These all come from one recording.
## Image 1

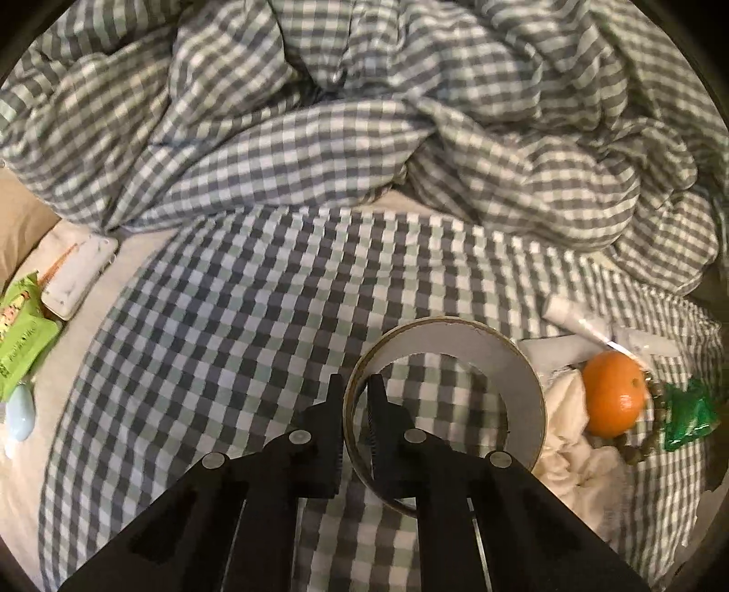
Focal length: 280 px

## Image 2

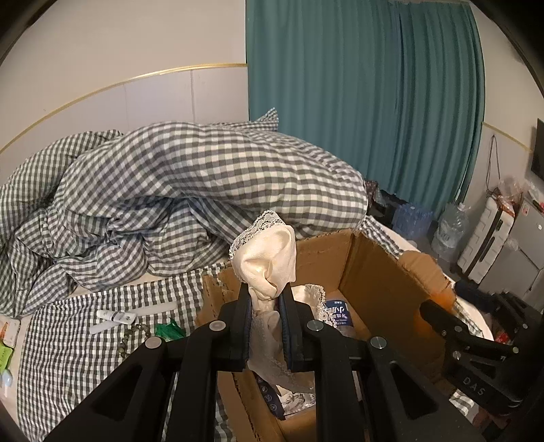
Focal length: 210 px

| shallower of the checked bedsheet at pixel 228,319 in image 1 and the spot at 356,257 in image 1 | the checked bedsheet at pixel 228,319 in image 1 |
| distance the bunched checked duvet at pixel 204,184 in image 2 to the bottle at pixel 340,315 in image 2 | 29 centimetres |
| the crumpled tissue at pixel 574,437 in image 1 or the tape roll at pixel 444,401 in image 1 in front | the crumpled tissue |
